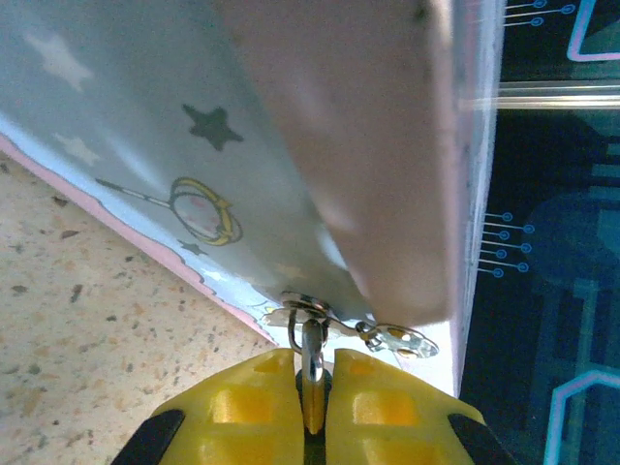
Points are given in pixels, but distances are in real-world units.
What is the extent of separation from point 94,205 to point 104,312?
0.03 metres

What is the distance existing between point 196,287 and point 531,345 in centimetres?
69.9

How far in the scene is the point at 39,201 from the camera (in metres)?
0.08

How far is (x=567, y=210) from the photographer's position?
26.96 inches

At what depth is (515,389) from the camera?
0.64 m

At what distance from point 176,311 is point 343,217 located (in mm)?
76

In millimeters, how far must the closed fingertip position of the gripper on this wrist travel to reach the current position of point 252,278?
28

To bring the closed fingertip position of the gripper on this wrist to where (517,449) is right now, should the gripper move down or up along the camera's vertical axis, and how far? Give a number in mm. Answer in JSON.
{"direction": "down", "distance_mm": 325}

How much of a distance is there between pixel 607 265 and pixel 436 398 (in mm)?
750

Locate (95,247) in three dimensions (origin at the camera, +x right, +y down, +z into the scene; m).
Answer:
(-0.052, 0.004, 0.091)

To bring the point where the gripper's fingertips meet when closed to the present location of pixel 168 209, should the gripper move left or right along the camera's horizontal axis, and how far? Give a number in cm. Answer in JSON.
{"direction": "left", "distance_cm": 3.1}

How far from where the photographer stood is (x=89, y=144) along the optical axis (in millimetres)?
66

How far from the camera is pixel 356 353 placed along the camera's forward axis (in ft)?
0.28

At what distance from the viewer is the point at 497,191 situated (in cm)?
74.4

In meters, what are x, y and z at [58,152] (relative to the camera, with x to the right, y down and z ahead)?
(-0.048, -0.015, 0.071)

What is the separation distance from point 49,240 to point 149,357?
0.153 ft

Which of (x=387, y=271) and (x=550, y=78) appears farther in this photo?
(x=550, y=78)

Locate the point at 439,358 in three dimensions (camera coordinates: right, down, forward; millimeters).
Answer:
(38, 38, 111)

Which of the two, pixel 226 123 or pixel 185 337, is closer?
pixel 226 123

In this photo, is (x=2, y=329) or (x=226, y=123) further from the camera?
(x=2, y=329)

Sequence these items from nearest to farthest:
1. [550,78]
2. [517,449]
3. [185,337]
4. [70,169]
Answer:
[70,169] < [185,337] < [517,449] < [550,78]

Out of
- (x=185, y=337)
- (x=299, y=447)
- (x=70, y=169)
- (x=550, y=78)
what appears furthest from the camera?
(x=550, y=78)

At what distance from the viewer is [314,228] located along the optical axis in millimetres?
70

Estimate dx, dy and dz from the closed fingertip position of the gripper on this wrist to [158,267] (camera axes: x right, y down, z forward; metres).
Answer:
(-0.045, -0.024, 0.016)

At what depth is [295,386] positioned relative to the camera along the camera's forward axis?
0.233ft

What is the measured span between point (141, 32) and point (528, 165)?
0.83 meters

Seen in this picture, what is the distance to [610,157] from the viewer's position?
679mm
